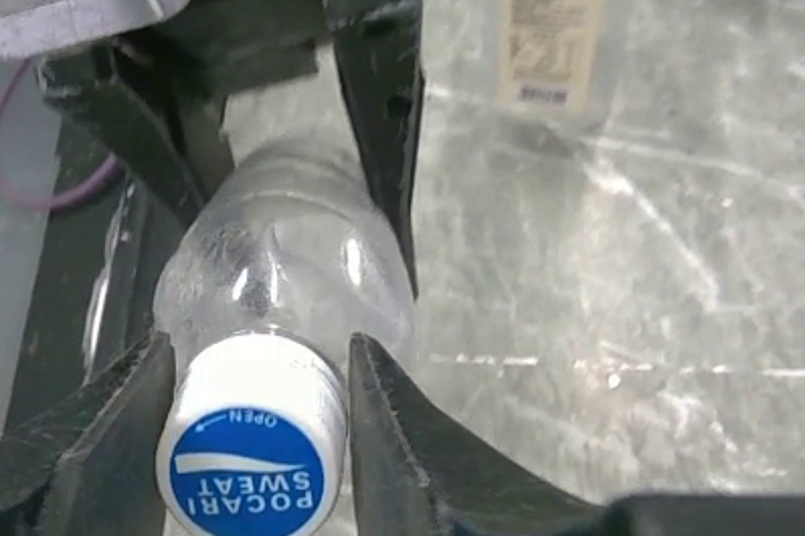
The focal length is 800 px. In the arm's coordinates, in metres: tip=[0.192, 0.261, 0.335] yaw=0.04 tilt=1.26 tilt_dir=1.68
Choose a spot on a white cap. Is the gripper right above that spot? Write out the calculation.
White cap: at (257, 433)
Where the gripper would land: (259, 357)
Gap right in the image ≈ 0.006 m
Gap up in the image ≈ -0.018 m
Image right, in the arm's axes = (cos(yaw), sin(yaw)) = (cos(0.04), sin(0.04)) = (0.999, 0.040)
Image up, in the arm's axes = (-sin(yaw), cos(yaw)) = (-0.040, 0.999)
Move = gap right * image right + gap up * image up = 0.006 * (0.999, 0.040) + (-0.018) * (-0.040, 0.999) = (0.007, -0.018) m
New position = tip + move = (0.192, 0.261) + (0.007, -0.018) = (0.199, 0.243) m
Distance to move = sqrt(0.007^2 + (-0.018)^2) = 0.019 m
Lined up (within 0.02 m)? 0.019 < 0.02, so yes
